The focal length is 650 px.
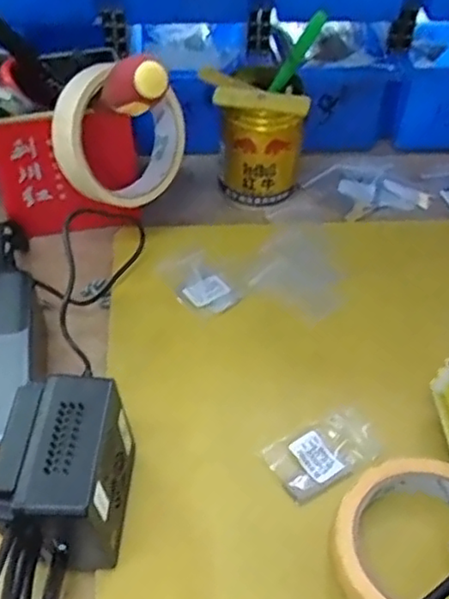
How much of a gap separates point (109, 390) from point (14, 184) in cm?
22.1

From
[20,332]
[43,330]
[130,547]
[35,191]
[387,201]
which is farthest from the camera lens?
[387,201]

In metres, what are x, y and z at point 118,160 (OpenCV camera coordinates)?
(-0.078, -0.100, 0.490)

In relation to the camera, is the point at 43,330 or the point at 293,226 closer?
the point at 43,330

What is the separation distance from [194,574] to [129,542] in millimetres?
40

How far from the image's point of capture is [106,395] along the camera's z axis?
0.325 meters

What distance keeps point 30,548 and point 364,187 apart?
1.290ft

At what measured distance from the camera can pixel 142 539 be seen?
1.137ft

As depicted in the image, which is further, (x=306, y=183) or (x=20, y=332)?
(x=306, y=183)

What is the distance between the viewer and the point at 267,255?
48.1 centimetres

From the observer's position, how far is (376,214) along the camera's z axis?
541mm

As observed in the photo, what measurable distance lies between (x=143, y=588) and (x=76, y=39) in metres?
0.417

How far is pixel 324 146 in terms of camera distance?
59.3 cm

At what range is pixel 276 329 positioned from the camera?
44.3 cm

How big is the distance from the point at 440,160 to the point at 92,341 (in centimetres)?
34.9

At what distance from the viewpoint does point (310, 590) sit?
0.330 meters

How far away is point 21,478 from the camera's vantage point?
0.290 meters

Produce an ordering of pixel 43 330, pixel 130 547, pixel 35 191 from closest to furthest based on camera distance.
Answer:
pixel 130 547 → pixel 43 330 → pixel 35 191

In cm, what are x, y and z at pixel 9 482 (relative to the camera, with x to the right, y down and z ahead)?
(-9.8, 8.4, 28.9)

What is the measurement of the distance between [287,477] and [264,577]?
59mm

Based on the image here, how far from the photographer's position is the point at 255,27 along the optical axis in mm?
538

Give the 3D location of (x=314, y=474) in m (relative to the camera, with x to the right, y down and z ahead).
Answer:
(0.053, 0.102, 0.373)
